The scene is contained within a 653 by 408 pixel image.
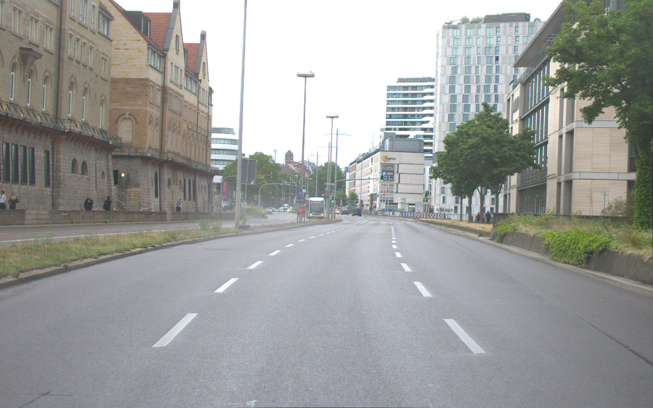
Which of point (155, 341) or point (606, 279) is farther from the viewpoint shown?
point (606, 279)

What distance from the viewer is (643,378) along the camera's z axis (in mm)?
9577

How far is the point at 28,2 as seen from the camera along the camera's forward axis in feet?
228

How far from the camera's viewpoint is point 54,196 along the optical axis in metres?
75.2

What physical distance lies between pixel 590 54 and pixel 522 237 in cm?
597

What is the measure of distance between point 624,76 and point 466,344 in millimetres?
24254

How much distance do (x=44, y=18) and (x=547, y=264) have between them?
5313cm

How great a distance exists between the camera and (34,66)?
233ft

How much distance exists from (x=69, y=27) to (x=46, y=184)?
37.5ft

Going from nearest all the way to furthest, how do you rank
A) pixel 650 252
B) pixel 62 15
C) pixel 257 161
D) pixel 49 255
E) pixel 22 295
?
1. pixel 22 295
2. pixel 650 252
3. pixel 49 255
4. pixel 257 161
5. pixel 62 15

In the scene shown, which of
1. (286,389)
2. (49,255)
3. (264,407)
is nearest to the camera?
(264,407)

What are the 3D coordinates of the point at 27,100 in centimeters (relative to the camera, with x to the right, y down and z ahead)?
(-1791, -597, 7023)

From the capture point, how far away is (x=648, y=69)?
35.4 m

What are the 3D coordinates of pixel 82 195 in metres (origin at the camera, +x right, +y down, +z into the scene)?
(-16.51, -0.32, 79.51)

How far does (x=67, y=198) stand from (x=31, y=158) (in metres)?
7.15

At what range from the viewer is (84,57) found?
79753mm

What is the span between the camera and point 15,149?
222 ft

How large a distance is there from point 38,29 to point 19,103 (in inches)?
224

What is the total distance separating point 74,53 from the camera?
7781 centimetres

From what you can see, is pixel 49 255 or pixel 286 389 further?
pixel 49 255

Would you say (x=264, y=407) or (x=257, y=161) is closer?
(x=264, y=407)

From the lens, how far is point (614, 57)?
35439 mm

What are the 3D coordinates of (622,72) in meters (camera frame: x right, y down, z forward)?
(8.63, -3.66, 33.73)
